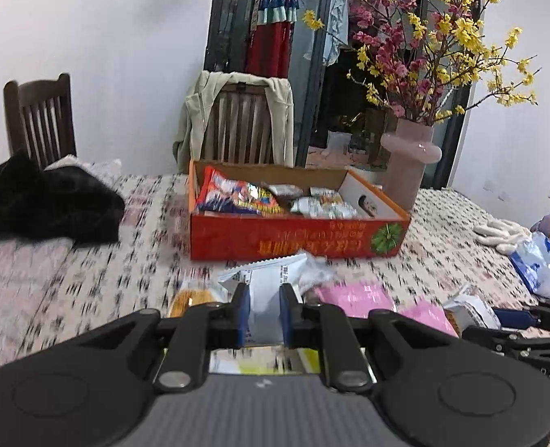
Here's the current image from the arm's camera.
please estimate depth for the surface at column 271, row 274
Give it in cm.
15 centimetres
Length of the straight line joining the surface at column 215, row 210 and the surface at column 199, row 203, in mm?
31 millimetres
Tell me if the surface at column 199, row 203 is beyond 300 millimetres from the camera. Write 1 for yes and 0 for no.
1
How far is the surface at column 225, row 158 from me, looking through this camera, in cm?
139 centimetres
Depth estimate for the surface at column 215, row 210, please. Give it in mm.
465 millimetres
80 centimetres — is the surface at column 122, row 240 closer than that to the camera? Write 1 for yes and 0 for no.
1
